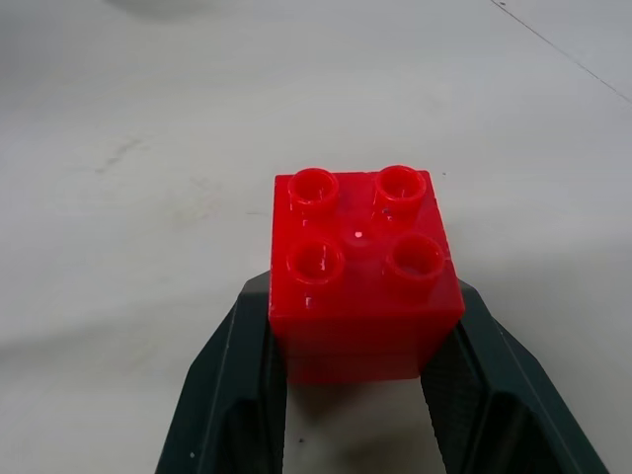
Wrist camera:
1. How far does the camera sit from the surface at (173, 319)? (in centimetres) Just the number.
10.7
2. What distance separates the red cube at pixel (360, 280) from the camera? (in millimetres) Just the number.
66
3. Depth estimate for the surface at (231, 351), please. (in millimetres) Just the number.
62
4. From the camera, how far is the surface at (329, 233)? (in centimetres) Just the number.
7.1
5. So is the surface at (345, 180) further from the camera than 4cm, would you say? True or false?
True.
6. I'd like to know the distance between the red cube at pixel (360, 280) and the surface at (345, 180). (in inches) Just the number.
0.9
